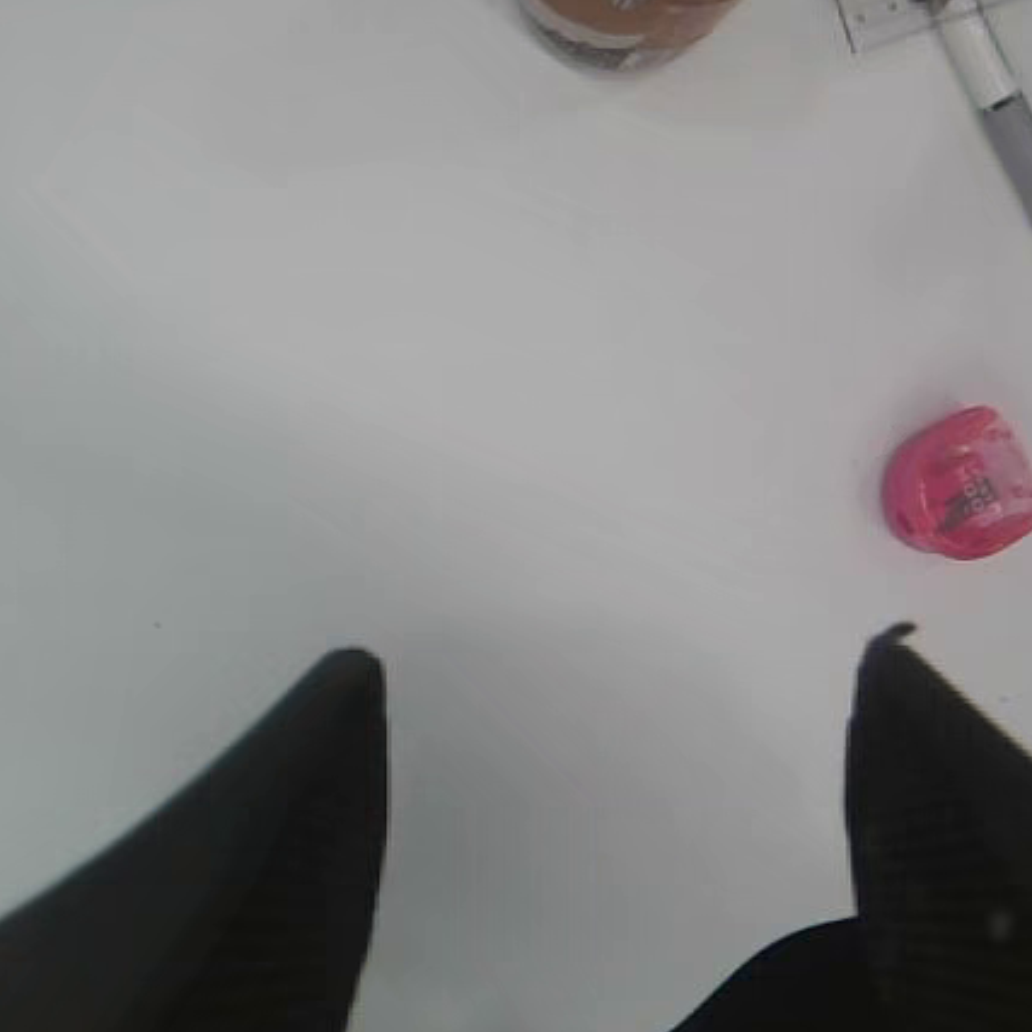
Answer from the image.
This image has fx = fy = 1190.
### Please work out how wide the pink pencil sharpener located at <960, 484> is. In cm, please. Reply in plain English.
Side to side, the width of the pink pencil sharpener located at <960, 484> is about 4.1cm.

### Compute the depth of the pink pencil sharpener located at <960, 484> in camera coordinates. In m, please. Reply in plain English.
From the viewpoint of this photo, the pink pencil sharpener located at <960, 484> is 0.324m away.

